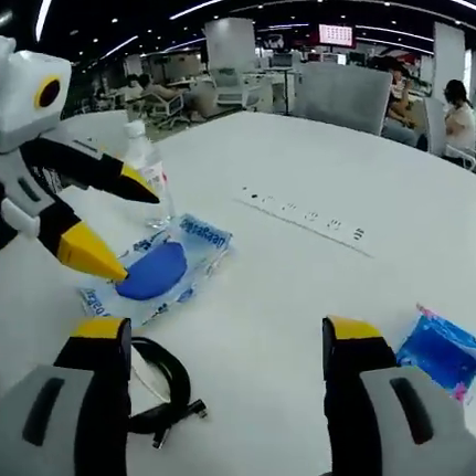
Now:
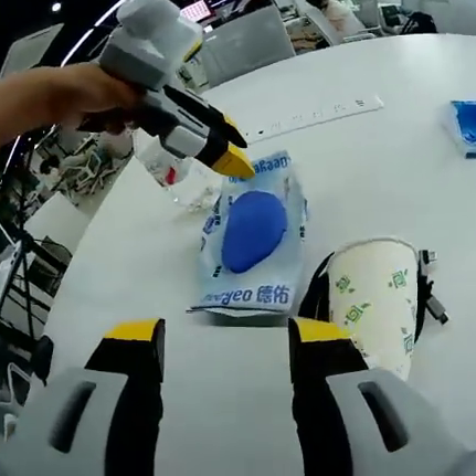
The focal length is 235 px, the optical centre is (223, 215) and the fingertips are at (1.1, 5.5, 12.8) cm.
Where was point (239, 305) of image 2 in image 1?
[91, 311]
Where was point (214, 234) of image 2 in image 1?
[137, 253]
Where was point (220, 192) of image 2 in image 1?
[166, 227]
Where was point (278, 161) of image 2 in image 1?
[217, 239]
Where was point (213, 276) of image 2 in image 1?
[107, 282]
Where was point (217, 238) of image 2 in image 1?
[134, 258]
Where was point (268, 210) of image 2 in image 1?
[169, 271]
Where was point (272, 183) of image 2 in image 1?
[196, 253]
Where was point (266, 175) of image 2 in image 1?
[202, 242]
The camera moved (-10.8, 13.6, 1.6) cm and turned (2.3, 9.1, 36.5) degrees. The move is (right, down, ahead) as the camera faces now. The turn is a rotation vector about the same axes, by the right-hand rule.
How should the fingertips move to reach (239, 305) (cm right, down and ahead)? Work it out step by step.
Match in image 1: (91, 311)
Lens distortion: too large to triangulate
Estimated depth ≈ 20.3 cm
Right of the camera ≈ 1.5 cm
Down from the camera ≈ 8.3 cm
Offset = (right, down, depth) - fingertips = (1.5, 8.3, 20.3) - (1.1, 5.5, 12.8) = (0.4, 2.8, 7.5) cm
Between the fingers? no
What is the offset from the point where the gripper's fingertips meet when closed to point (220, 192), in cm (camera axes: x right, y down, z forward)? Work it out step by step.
Match in image 1: (166, 227)
Lens distortion: small
Without the rotation = (166, 227) rotated by (-2.3, -9.1, -36.5) degrees = (149, 282)
Parallax in y = 282 - 192 = 90 px
Pixels from centre = 282 - 215 = 67 px
Depth = (focal length · move down - pixels from centre · move ahead) / parallax = (235 · 13.6 - 67 · 1.6) / 90 = (3196 - 107.2) / 90 = 3088.8 / 90 = 34.3 cm
Right of the camera = (x - centre x) · depth / focal length = (220 - 223) · 34.3 / 235 = -0.4 cm
Down from the camera = (y - centre y) · depth / focal length = (192 - 215) · 34.3 / 235 = -3.4 cm
Offset = (right, down, depth) - fingertips = (-0.4, -3.4, 34.3) - (1.1, 5.5, 12.8) = (-1.5, -8.9, 21.5) cm
Between the fingers? no
